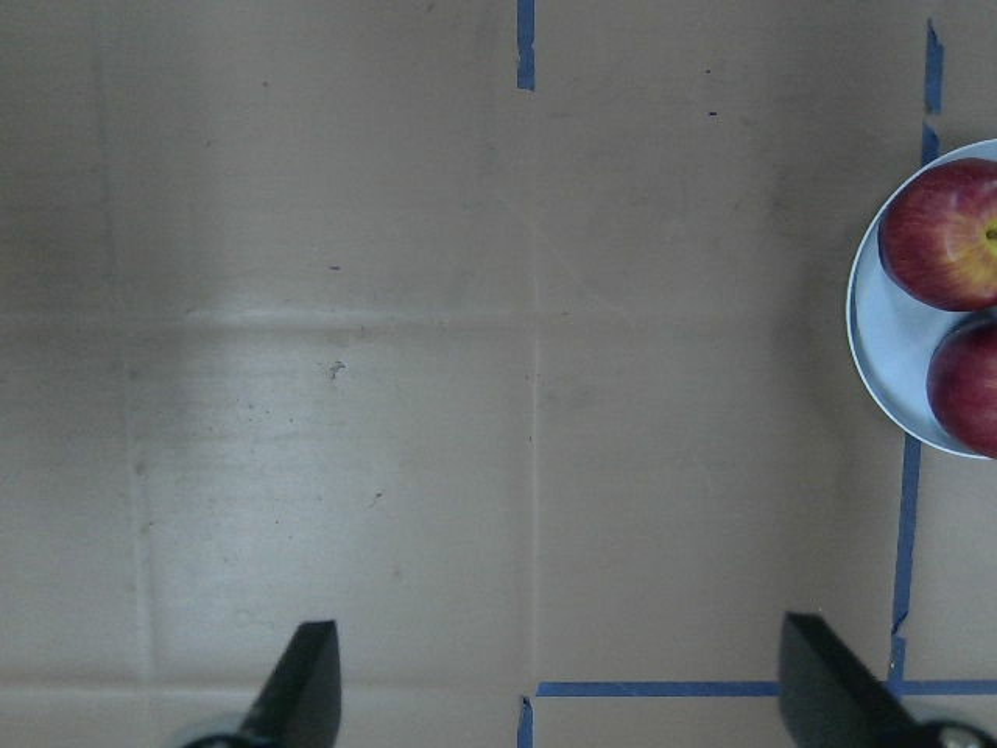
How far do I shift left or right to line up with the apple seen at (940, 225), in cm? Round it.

20 cm to the right

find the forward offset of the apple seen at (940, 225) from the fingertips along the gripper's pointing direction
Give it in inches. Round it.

around 8 in

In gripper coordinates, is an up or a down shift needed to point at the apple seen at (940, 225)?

up

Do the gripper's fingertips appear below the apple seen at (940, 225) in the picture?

yes

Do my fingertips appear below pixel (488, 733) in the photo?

no

